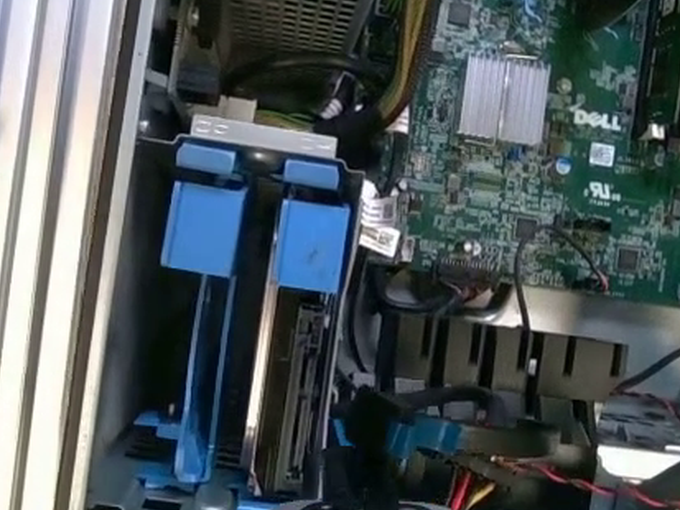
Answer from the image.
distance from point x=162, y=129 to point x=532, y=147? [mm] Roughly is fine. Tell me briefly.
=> ~214 mm
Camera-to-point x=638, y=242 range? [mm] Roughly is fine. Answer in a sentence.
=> That's 358 mm.
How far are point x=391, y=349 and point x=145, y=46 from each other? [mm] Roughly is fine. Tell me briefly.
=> 154 mm or so.
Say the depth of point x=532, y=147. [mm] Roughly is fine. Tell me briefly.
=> Maybe 350 mm.
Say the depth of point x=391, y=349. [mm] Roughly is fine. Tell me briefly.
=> About 271 mm.
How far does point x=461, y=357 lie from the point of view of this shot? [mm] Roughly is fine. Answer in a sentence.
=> It's roughly 269 mm from the lens.
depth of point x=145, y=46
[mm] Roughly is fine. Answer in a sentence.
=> It's about 180 mm away.
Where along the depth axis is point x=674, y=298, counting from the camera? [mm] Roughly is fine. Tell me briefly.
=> About 360 mm.
